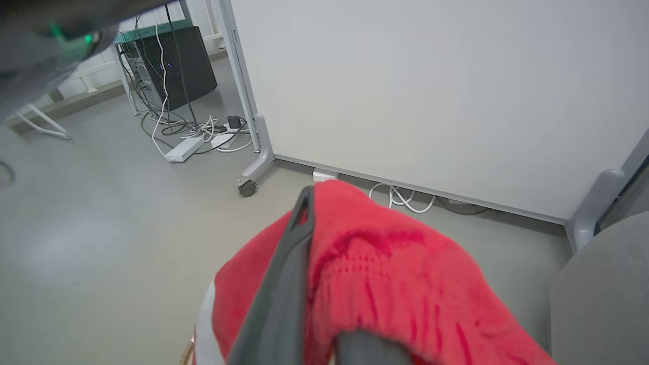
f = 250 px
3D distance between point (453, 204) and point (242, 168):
82.2 cm
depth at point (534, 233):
66.5 cm
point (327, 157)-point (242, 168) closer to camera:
point (327, 157)
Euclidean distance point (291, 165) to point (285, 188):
15.0 cm
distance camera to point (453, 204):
77.0 cm
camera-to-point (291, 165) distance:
103.7 cm
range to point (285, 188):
92.0 cm
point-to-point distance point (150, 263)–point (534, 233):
109.8 cm
